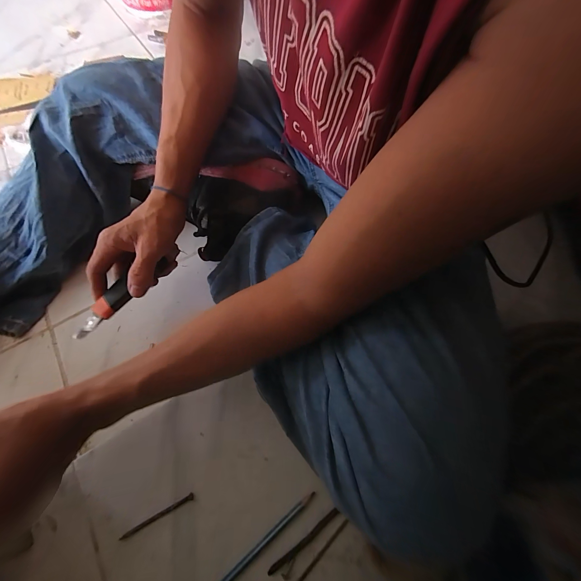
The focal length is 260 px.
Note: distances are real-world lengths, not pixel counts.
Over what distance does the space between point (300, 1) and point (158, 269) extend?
291 mm

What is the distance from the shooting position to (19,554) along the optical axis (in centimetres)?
26.9

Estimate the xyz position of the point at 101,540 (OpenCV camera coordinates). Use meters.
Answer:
(-0.197, 0.260, 0.275)

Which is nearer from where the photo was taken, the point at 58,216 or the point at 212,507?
the point at 212,507

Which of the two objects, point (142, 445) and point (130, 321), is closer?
point (142, 445)

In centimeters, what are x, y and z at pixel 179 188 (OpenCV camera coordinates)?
(-14.3, -13.3, 34.3)

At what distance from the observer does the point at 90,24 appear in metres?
0.83

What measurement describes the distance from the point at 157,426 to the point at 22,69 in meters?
1.01

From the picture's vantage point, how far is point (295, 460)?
305mm

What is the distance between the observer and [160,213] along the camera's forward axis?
0.32 meters

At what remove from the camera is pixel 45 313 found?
1.341 ft

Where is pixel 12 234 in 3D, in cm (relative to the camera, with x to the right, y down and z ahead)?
(-38.5, -7.7, 36.6)

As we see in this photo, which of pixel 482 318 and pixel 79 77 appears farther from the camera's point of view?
pixel 79 77

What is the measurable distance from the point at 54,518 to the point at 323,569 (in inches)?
11.44

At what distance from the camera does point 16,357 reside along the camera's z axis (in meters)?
0.38

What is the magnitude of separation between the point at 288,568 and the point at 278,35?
48.8 centimetres

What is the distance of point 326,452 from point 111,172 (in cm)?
47.1

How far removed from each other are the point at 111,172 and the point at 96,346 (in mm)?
263

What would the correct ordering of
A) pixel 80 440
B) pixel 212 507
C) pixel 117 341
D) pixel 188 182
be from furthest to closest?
pixel 117 341
pixel 188 182
pixel 212 507
pixel 80 440

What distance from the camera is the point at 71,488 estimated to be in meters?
0.29

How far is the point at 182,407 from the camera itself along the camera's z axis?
32.5cm

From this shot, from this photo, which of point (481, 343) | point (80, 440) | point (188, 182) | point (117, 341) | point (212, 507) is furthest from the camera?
point (117, 341)

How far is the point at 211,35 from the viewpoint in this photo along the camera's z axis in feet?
1.02
